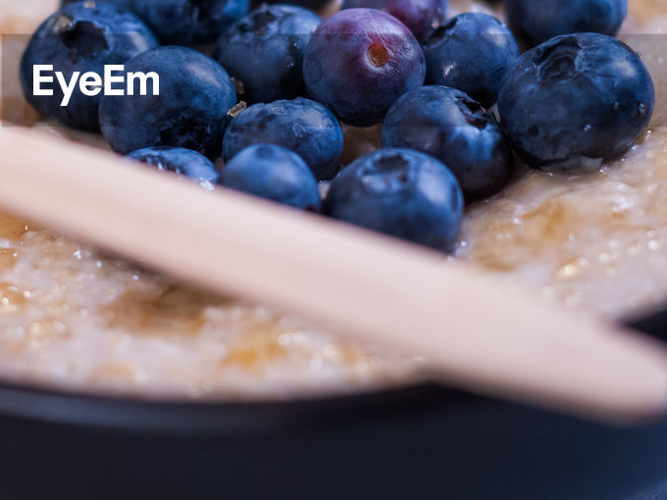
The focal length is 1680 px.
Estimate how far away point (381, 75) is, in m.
0.182
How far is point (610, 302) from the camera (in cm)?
16.0
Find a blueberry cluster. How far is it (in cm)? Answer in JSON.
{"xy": [352, 61], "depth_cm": 18.1}
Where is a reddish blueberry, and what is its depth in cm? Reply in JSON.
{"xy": [361, 64], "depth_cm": 18.1}
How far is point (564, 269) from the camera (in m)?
0.164
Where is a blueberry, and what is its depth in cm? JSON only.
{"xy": [575, 101], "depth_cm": 17.2}
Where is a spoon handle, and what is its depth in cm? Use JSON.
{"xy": [252, 251], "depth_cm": 14.2}
